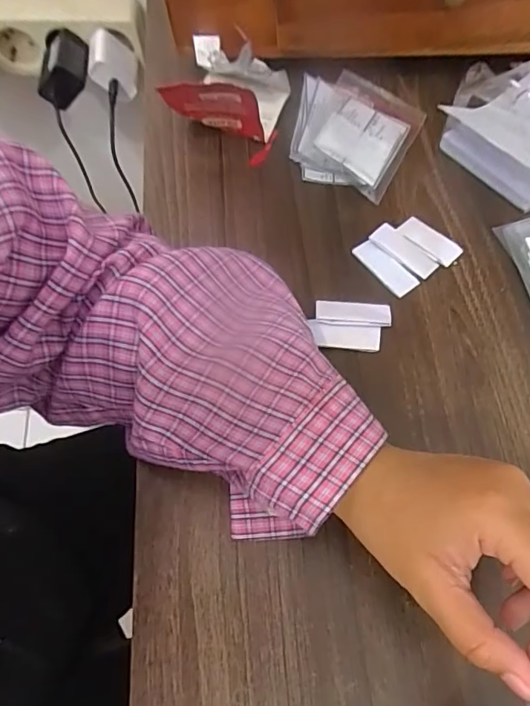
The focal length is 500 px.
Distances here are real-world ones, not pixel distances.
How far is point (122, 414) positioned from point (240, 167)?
0.675 ft

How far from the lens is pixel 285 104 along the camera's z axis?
0.409 metres

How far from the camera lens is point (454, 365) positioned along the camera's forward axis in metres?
0.290

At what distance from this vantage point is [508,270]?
32.1 centimetres

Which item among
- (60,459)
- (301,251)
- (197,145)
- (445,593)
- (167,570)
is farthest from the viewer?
(60,459)

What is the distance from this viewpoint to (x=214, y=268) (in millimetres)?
270

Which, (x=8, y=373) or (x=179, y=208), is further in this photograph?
(x=179, y=208)

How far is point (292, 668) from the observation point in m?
0.217

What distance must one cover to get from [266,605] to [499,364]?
0.632 feet

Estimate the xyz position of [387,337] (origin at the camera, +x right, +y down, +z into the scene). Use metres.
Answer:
(0.078, -0.007, 0.299)

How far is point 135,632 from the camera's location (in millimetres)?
234

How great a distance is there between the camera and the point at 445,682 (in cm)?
20.7

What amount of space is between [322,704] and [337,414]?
133mm

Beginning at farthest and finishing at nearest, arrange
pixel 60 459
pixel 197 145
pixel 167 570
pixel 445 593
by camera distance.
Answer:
pixel 60 459 → pixel 197 145 → pixel 167 570 → pixel 445 593

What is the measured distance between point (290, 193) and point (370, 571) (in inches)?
10.20

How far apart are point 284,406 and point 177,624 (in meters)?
0.119

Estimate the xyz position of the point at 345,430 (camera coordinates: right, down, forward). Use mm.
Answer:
(37, 36, 212)

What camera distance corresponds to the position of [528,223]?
0.334 m

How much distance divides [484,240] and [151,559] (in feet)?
0.951

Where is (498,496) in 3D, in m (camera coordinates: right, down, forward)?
(0.083, 0.052, 0.161)

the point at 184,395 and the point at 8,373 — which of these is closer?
the point at 184,395

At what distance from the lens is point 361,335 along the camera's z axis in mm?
298

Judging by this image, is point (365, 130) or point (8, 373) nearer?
point (8, 373)
